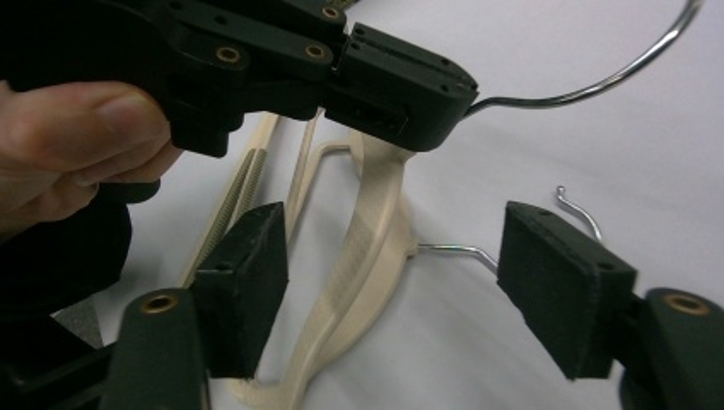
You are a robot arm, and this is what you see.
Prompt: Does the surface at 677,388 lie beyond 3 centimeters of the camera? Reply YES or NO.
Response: YES

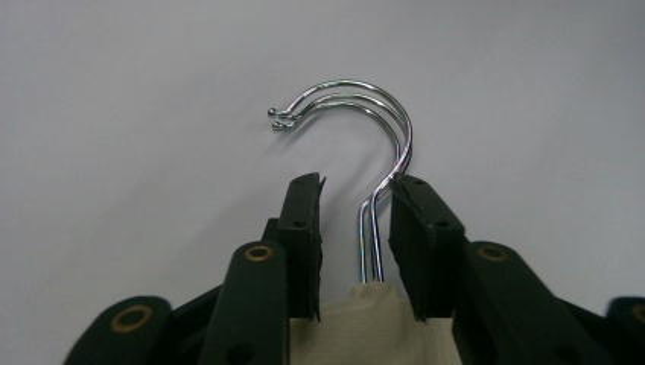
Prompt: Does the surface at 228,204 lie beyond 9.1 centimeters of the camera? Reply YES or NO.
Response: YES

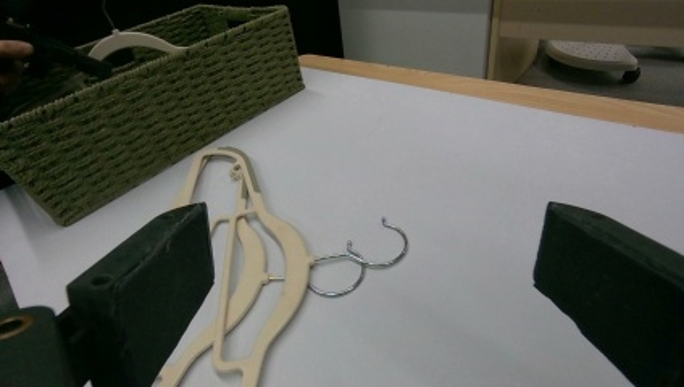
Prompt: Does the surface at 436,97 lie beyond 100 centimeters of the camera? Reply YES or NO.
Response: NO

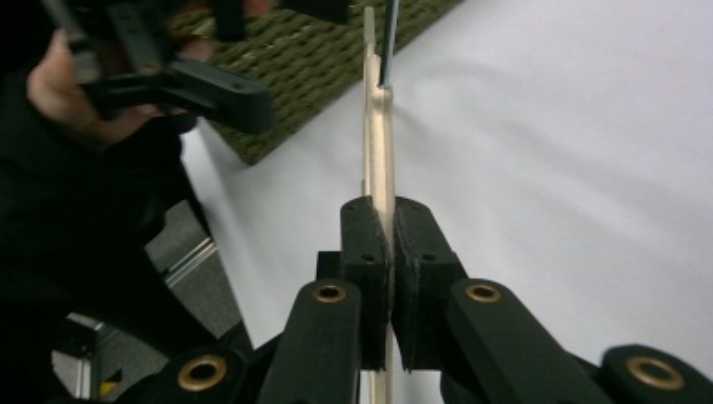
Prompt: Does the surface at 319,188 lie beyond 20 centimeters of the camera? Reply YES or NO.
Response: YES

